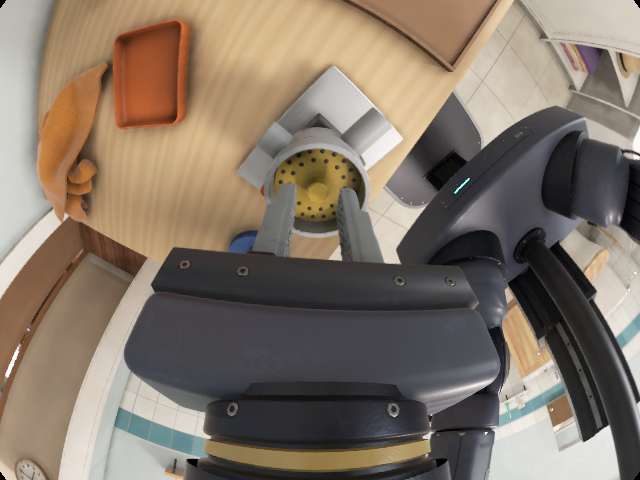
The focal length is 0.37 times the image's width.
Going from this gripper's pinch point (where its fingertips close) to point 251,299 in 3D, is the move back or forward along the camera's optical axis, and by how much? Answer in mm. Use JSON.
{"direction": "back", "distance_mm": 98}

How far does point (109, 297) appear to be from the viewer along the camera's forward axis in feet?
4.387

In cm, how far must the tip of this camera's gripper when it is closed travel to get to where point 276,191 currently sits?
3.8

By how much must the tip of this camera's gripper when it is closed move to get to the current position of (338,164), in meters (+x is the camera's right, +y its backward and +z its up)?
(0.016, -0.006, 0.026)

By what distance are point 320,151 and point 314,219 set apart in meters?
0.058

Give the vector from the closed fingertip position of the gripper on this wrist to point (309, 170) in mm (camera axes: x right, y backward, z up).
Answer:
(-6, -9, 22)

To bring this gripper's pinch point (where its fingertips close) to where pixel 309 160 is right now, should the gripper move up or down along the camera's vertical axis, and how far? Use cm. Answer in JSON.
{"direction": "up", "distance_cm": 2.9}

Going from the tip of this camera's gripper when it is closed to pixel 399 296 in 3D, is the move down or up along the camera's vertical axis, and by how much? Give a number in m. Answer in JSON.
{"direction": "down", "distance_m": 0.046}

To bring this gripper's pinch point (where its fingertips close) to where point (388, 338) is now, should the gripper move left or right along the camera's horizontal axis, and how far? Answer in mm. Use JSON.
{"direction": "right", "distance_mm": 20}

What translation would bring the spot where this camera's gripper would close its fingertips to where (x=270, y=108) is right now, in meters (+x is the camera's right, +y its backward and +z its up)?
(-0.050, -0.057, 0.108)

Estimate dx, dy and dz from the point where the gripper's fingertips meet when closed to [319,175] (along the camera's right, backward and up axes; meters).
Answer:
(0.002, -0.011, 0.019)

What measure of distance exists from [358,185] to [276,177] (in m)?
0.063

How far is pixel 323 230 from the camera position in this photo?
0.620ft

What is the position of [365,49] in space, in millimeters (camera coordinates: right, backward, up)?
(45, -180, 188)

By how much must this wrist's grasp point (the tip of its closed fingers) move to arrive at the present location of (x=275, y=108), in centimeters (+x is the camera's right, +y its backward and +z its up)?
(-4.4, -5.8, 10.8)

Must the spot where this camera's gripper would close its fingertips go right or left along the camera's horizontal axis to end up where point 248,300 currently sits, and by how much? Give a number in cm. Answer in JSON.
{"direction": "left", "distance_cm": 1.8}

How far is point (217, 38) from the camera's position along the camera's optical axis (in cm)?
16.5

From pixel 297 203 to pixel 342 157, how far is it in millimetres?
51

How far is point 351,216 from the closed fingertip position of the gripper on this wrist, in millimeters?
42

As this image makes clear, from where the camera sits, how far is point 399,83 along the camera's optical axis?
0.201 metres
